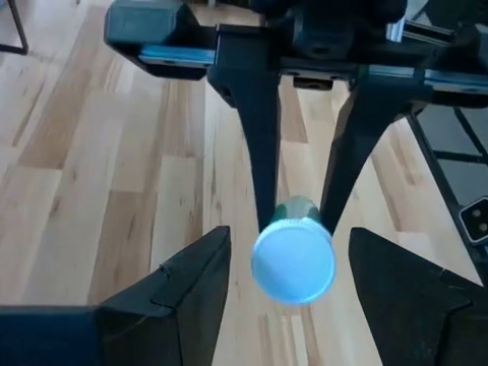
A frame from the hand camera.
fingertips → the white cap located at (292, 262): 0.7 cm
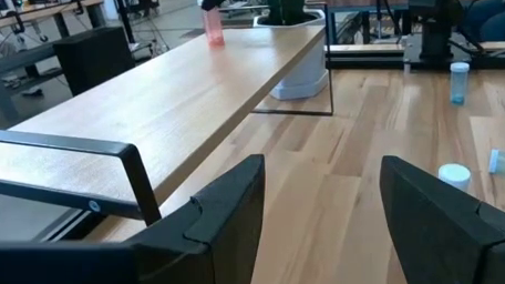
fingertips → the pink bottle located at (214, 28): 42.1 cm
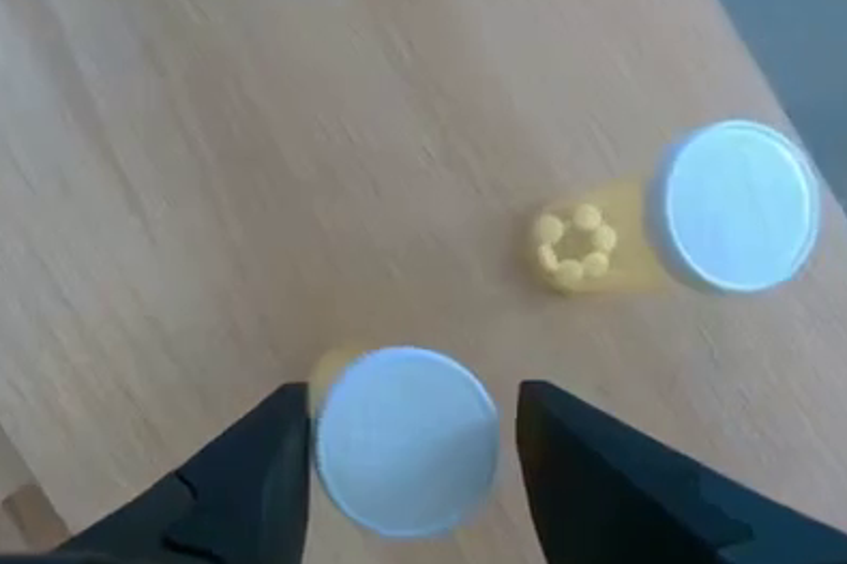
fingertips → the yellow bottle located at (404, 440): 1.5 cm
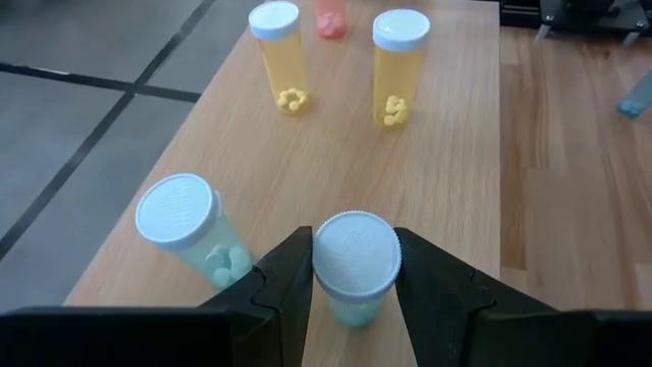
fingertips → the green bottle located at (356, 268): 1.8 cm
